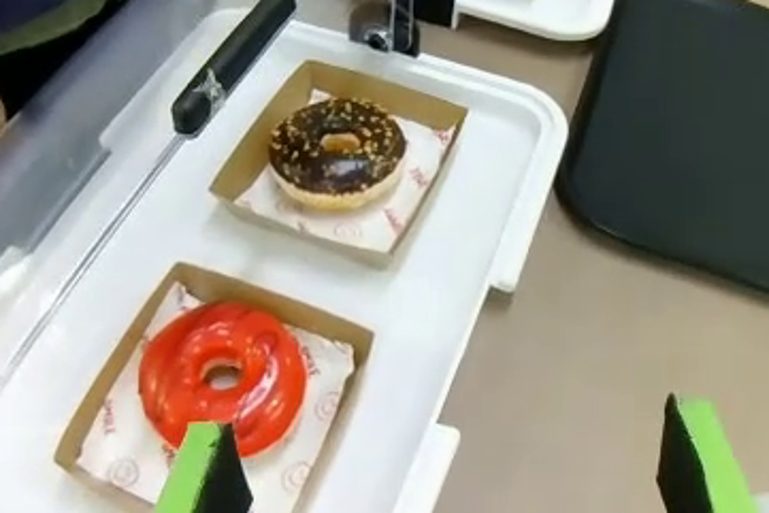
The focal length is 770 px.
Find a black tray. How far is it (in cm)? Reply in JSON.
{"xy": [721, 154], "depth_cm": 57.4}
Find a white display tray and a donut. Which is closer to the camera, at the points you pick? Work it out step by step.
White display tray: at (569, 3), depth ≈ 67.7 cm
Donut: at (337, 152), depth ≈ 51.4 cm
Comparison: 51.4 < 67.7
Closer to the camera: donut
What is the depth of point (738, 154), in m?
0.575
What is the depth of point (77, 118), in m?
0.312
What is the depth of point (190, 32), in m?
0.346
